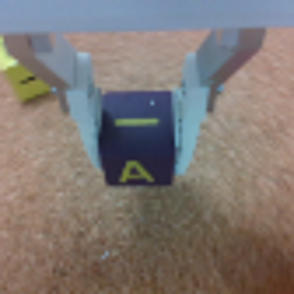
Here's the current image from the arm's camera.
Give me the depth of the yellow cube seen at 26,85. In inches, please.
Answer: 10.6 inches
